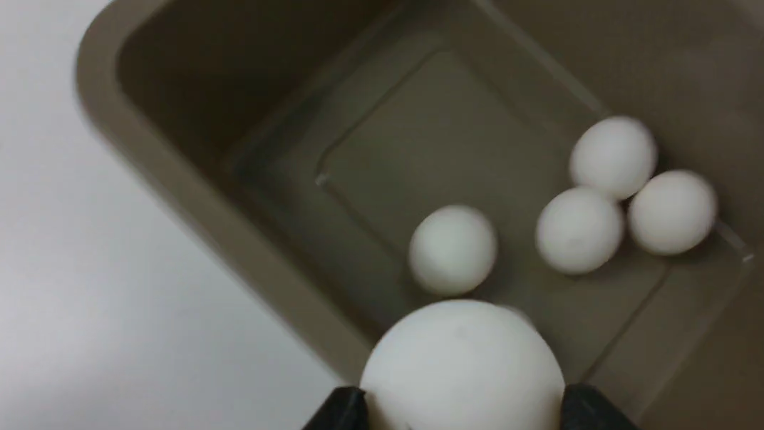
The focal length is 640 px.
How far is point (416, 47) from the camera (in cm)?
34.9
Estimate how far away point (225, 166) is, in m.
0.314
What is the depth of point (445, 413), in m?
0.108
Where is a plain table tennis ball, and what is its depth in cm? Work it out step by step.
Pixel: (675, 205)
Endpoints: (641, 246), (706, 181)
Size in pixels = √((706 − 641)² + (246 − 181)²) = 92 px
True size ≈ 4.4 cm
Distance from the camera = focal length × true size / size in pixels = 640 × 4.4 / 92 = 30.6 cm
